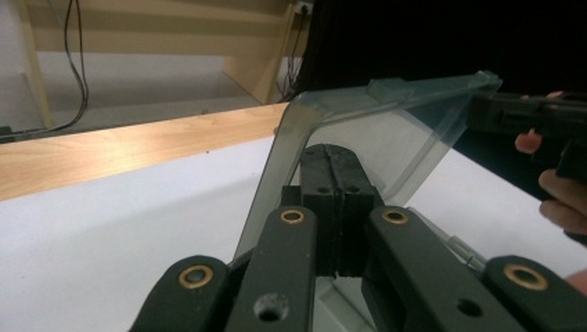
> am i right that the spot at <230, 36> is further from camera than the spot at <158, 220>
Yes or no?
Yes.
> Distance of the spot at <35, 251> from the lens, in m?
0.197 meters.
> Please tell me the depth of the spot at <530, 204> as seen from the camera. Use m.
0.436 meters.
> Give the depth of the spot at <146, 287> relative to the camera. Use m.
0.199 meters.
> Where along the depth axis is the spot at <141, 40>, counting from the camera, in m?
1.266 meters.
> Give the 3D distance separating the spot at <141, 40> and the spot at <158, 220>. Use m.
1.291 meters.
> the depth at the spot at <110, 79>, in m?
1.723 meters.
